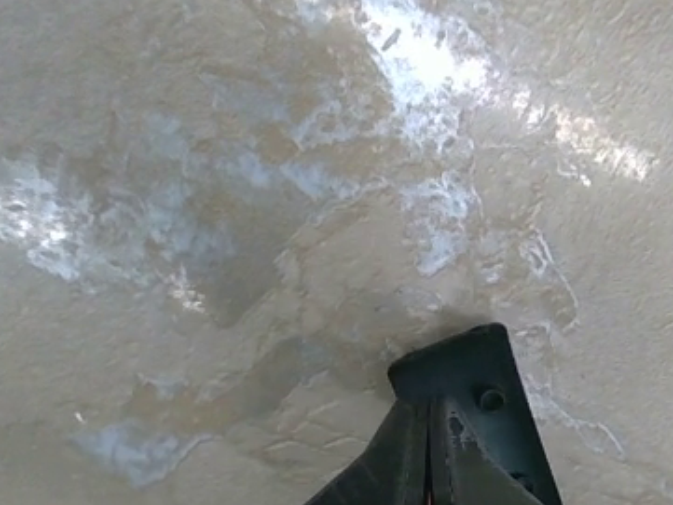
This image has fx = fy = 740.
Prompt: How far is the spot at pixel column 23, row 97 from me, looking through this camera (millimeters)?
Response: 147

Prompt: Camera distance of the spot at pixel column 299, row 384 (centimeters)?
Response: 16.1

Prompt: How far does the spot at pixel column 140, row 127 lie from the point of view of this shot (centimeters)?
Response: 14.9

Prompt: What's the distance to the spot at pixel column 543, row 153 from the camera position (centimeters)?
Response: 15.3

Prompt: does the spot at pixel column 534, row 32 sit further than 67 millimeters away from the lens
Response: yes

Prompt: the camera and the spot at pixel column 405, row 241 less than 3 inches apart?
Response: no

